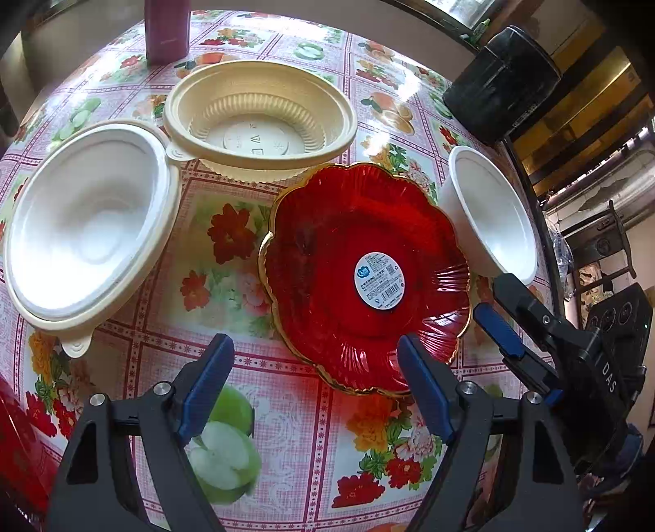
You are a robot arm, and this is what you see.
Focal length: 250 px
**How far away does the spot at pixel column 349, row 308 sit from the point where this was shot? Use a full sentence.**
From the viewpoint of this photo, the spot at pixel column 349, row 308 is 0.168 m away.

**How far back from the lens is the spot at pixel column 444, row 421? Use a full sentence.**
Measured from the camera, the spot at pixel column 444, row 421 is 0.061 m away.

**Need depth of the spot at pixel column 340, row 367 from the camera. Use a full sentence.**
The camera sees the spot at pixel column 340, row 367 at a depth of 0.137 m.

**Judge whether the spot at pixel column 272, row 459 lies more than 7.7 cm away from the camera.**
yes

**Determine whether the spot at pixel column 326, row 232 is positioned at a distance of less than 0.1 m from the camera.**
no

